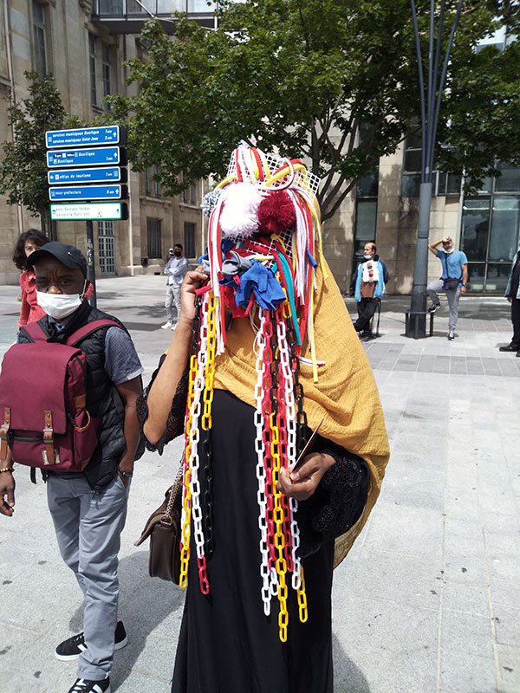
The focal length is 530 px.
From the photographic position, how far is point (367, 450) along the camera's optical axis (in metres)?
1.47

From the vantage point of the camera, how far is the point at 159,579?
2.97m

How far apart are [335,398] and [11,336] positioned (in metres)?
10.1

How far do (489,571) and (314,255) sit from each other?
249 centimetres

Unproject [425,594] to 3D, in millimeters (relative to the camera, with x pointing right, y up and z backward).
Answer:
(895, -1339, -2840)

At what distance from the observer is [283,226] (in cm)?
145

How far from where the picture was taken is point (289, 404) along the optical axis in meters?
1.42

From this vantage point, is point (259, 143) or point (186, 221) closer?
point (259, 143)

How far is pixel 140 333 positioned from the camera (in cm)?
1120

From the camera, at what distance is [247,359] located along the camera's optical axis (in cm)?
146

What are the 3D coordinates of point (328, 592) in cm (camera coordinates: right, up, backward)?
(21, -75, -161)

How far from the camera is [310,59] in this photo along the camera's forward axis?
1080 cm

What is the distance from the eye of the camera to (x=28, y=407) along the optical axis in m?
1.97

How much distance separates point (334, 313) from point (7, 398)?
1.32 m

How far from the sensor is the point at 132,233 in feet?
97.8

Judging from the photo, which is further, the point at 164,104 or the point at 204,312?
the point at 164,104

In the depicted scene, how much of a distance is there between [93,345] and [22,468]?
3119 mm

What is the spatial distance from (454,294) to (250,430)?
10.3m

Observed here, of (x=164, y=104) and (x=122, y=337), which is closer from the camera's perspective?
(x=122, y=337)

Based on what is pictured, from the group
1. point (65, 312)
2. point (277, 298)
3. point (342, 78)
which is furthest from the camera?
point (342, 78)

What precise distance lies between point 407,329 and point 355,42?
6.76 m

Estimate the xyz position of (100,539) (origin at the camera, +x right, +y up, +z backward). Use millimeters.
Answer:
(-643, -780, -2131)

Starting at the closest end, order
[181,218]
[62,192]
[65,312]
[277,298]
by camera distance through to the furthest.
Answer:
[277,298]
[65,312]
[62,192]
[181,218]
